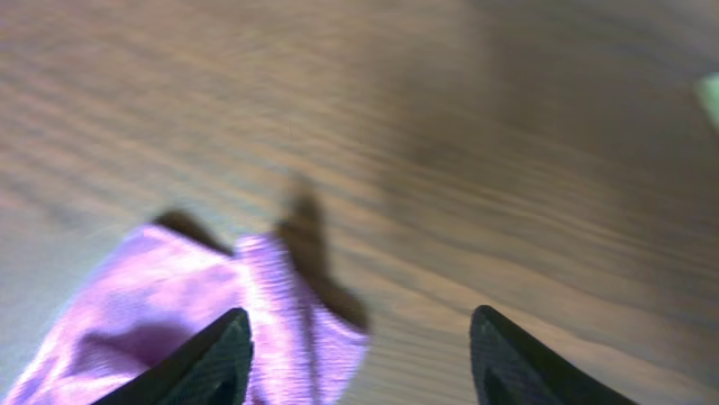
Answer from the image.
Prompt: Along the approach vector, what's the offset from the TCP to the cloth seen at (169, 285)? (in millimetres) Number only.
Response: 84

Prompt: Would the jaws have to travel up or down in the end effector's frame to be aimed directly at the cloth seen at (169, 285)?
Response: down

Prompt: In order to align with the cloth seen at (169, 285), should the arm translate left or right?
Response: left

